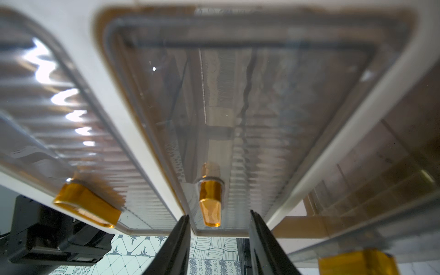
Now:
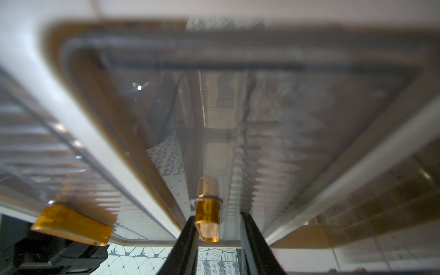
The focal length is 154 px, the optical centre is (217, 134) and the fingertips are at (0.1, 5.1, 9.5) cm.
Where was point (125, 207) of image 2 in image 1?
[134, 187]
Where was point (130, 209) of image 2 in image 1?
[139, 189]
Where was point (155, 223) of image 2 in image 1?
[160, 203]
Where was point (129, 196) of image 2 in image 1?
[140, 171]
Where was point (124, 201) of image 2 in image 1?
[134, 179]
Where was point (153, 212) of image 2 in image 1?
[160, 191]
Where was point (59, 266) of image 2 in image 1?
[66, 252]
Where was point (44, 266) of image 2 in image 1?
[53, 252]
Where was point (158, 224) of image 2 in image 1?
[163, 205]
